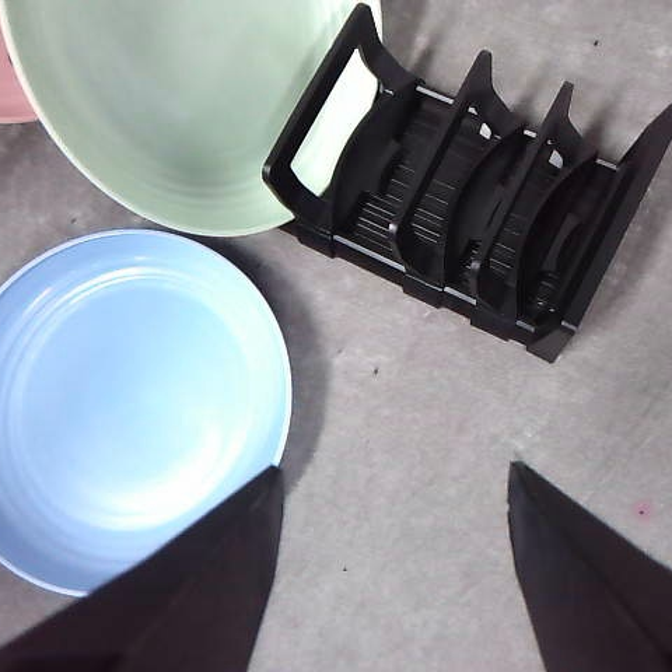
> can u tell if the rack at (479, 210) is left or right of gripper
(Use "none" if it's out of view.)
right
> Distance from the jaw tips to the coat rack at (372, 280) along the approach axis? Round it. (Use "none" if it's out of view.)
none
